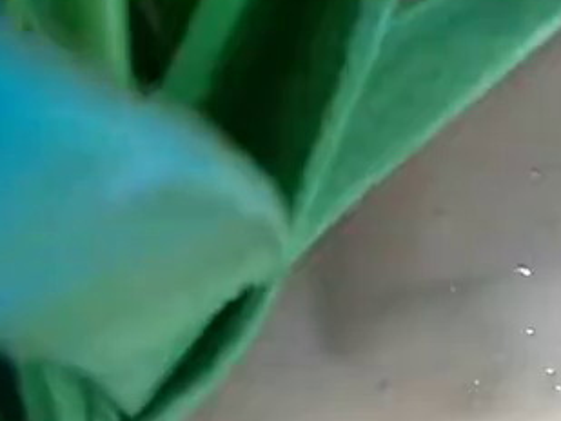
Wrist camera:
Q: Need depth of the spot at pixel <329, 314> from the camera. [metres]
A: Roughly 0.14 metres.
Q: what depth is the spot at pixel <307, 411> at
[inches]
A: Its depth is about 6 inches.
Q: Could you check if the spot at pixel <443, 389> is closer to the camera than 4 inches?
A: Nope.
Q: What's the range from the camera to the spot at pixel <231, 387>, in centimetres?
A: Close to 15 centimetres.
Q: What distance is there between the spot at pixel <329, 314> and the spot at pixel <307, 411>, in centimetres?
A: 3 centimetres or so.
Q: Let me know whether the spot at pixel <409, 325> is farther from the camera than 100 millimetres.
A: Yep.
